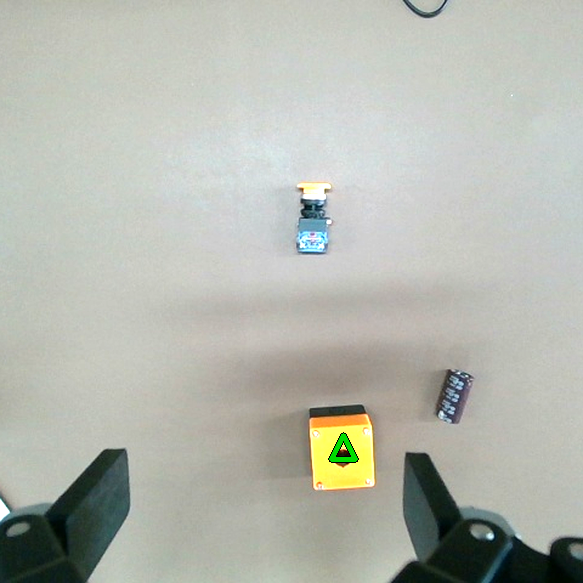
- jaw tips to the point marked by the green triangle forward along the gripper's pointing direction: 36.7 cm
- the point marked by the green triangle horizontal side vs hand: right
